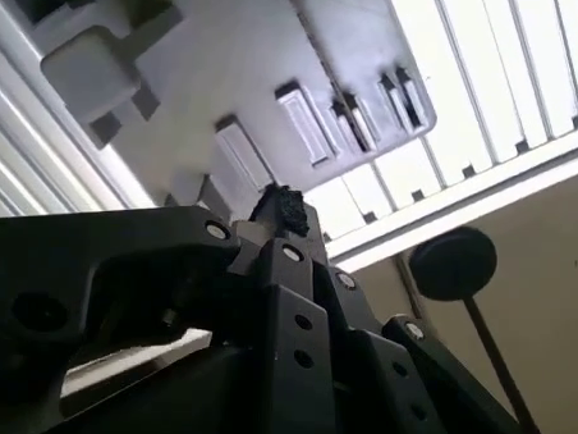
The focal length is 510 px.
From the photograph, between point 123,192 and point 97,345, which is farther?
point 123,192

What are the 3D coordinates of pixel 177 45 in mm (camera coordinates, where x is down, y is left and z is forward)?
(-108, 71, 321)

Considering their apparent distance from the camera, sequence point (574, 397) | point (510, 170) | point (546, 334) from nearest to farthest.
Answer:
point (510, 170) → point (546, 334) → point (574, 397)

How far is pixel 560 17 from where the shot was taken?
1.069 ft

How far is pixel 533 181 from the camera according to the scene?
0.380 metres

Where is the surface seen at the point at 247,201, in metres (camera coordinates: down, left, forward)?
(-0.011, 0.031, 0.376)

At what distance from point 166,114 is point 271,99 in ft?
0.237

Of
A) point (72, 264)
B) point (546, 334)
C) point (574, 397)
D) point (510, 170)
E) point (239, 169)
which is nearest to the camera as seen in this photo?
point (72, 264)

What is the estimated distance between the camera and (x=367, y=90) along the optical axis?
1.105ft

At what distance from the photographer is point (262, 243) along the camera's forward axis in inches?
5.09

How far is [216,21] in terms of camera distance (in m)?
0.314

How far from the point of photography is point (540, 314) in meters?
1.480

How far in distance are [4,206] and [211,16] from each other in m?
0.219

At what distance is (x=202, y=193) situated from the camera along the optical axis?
0.343 meters

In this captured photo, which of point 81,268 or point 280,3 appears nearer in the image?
point 81,268

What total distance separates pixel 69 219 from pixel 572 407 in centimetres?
199.5

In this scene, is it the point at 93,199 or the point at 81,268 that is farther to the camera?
the point at 93,199

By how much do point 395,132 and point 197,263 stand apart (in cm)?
27.4

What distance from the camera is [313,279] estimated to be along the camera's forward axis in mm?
123

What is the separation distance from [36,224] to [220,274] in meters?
0.038

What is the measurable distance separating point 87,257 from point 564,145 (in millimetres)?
373

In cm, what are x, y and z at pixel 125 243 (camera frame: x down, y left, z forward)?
(0.5, 2.9, 9.0)

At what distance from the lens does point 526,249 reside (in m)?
1.357
